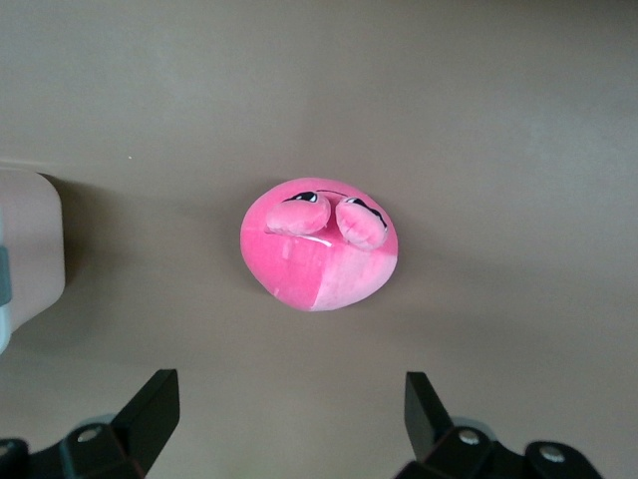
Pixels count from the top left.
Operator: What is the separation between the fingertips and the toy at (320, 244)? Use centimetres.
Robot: The distance separating the toy at (320, 244) from the fingertips is 23.8 centimetres.
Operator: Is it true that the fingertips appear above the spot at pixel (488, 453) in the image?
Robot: Yes.
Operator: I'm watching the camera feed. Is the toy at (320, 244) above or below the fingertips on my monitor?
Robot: The toy at (320, 244) appears above the fingertips in the image.
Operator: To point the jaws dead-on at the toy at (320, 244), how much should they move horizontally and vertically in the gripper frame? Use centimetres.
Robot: The sideways and vertical offset from the gripper's axis to the toy at (320, 244) is 1.2 centimetres to the right and 2.9 centimetres up.
